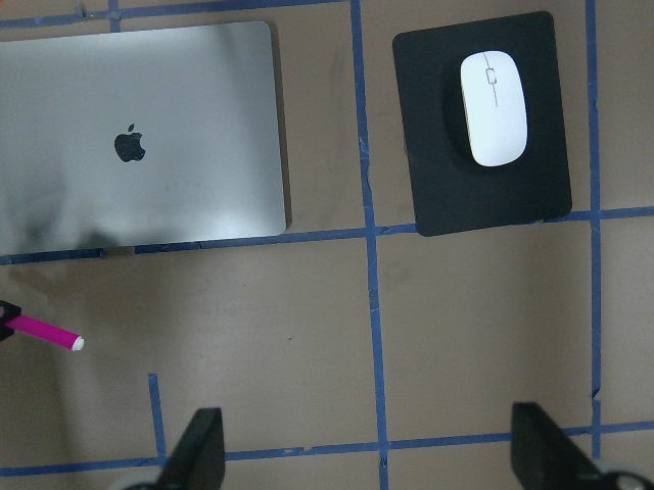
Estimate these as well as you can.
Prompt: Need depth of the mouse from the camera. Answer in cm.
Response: 46.2 cm

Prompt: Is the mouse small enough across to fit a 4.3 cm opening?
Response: no

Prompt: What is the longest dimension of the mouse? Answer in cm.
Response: 11.3 cm

